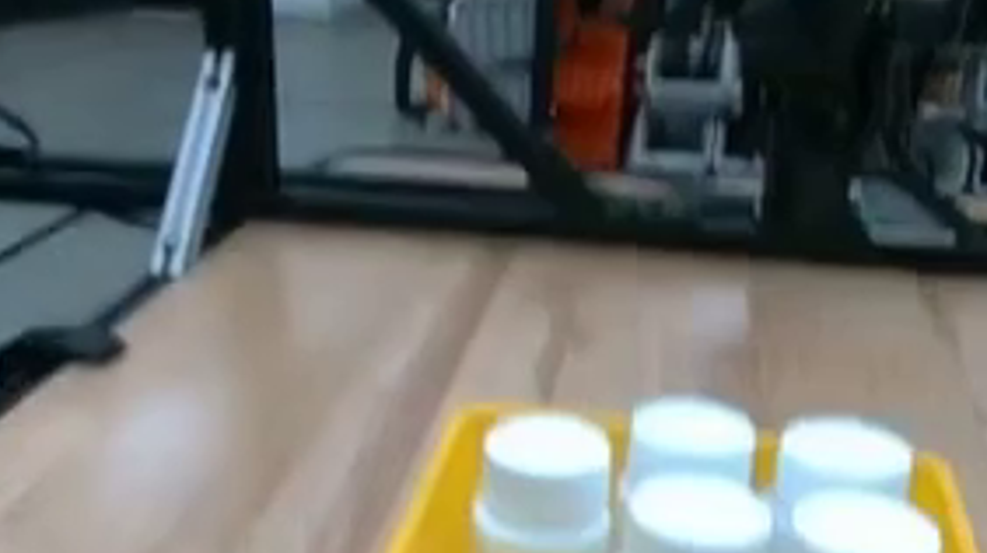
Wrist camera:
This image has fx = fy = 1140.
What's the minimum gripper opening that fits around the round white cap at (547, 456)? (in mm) 35 mm
